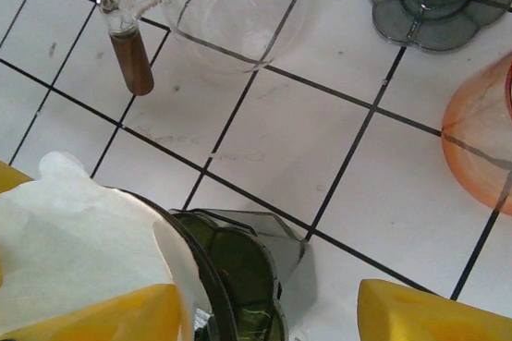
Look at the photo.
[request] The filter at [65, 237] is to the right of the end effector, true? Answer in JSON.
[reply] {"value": false}
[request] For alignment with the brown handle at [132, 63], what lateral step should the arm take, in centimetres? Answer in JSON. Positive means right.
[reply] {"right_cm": -9.3}
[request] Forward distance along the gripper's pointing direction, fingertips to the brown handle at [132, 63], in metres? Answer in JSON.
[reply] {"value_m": 0.197}
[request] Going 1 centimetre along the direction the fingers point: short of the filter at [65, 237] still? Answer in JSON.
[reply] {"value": true}
